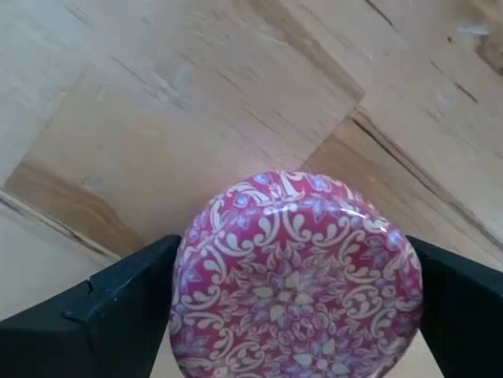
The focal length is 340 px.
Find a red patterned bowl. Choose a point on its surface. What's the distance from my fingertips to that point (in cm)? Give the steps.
Where the fingertips would meet: at (294, 247), depth ≈ 10.9 cm
Red patterned bowl: at (298, 279), depth ≈ 7.5 cm
Forward = object depth − fingertip depth = 7.5 − 10.9 = -3.4 cm
Right of the fingertips ≈ -0.2 cm
Down from the fingertips ≈ 0.1 cm
Straight-line distance = √(forward² + right² + down²) = √((-3.4)² + (-0.2)² + 0.1²) = 3.4 cm
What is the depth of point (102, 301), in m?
0.064
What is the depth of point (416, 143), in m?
0.107
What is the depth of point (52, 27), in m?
0.081
